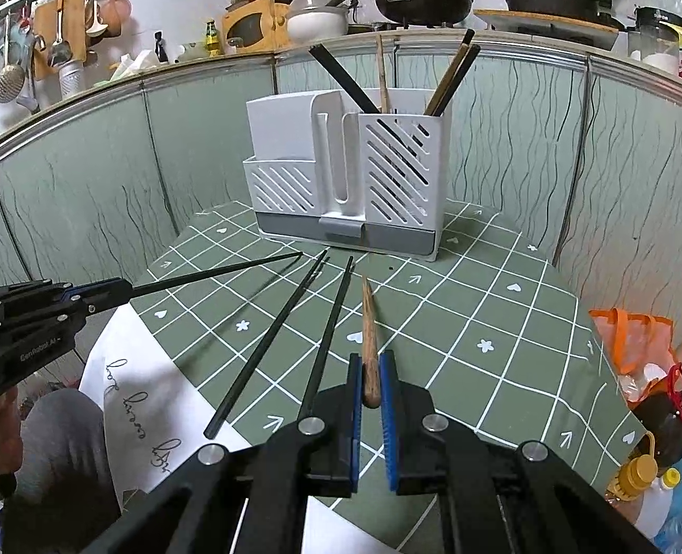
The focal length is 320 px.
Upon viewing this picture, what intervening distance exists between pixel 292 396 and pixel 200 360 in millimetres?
97

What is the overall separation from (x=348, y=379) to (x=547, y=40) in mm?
707

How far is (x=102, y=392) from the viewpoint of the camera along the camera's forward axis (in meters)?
0.23

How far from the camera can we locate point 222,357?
0.26 meters

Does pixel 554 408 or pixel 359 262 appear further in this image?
pixel 359 262

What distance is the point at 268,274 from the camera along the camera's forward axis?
14.02 inches

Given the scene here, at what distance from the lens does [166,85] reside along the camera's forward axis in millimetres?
646

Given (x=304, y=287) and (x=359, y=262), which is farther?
(x=359, y=262)

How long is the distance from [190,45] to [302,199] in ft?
4.30

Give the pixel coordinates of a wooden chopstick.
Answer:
(369, 339)

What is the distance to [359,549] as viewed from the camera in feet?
0.44

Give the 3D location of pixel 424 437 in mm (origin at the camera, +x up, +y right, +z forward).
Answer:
(-42, 21, 74)

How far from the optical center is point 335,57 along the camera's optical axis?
0.73 meters

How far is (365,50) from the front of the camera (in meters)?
0.67

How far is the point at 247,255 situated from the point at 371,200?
0.559 feet

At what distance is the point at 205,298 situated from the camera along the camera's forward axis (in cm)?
33.1

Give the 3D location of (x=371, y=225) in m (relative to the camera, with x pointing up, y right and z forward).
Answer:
(0.057, 0.034, 0.352)

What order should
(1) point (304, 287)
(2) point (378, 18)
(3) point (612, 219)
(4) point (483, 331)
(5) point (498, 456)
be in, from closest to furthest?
(5) point (498, 456), (4) point (483, 331), (1) point (304, 287), (3) point (612, 219), (2) point (378, 18)
